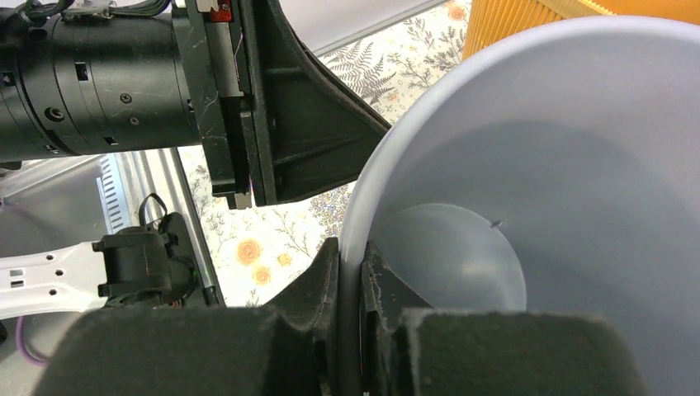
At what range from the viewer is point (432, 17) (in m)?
0.598

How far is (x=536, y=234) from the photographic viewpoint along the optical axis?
0.230 m

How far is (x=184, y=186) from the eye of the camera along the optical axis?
0.557 metres

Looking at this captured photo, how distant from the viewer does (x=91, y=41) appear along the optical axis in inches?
5.12

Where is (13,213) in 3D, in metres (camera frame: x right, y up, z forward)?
(-0.555, -0.018, 0.577)

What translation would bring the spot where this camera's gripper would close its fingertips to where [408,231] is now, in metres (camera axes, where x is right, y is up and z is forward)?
(0.035, 0.000, 0.075)

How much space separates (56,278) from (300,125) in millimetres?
330

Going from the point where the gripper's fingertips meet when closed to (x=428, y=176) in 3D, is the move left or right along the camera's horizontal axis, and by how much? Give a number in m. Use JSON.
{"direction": "right", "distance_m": 0.044}

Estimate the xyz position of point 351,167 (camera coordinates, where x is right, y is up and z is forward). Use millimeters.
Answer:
(-1, 18, 188)

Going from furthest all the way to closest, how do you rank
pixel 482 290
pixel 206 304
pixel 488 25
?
pixel 206 304, pixel 488 25, pixel 482 290

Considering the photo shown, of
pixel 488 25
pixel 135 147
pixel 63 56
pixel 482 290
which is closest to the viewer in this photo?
pixel 63 56

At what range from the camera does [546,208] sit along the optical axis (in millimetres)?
221

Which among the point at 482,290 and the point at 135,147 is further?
the point at 482,290

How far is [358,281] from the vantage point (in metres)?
0.095

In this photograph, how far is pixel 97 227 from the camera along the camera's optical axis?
0.554 meters

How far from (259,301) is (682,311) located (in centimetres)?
44.2

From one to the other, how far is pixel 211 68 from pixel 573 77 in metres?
0.154

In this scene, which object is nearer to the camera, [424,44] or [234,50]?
[234,50]

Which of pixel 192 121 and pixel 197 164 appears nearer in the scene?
pixel 192 121

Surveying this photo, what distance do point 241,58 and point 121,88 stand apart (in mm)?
47

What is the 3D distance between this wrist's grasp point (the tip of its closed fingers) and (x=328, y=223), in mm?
368

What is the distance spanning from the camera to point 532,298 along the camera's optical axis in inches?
9.24

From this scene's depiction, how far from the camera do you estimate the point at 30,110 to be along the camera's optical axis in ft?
0.426

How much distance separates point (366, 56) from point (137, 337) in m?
0.614

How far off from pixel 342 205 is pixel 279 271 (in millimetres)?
130

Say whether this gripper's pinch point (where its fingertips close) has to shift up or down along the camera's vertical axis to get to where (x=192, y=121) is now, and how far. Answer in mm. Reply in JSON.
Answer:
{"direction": "up", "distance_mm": 51}

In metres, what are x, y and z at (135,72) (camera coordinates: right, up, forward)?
(-0.082, 0.049, 0.133)
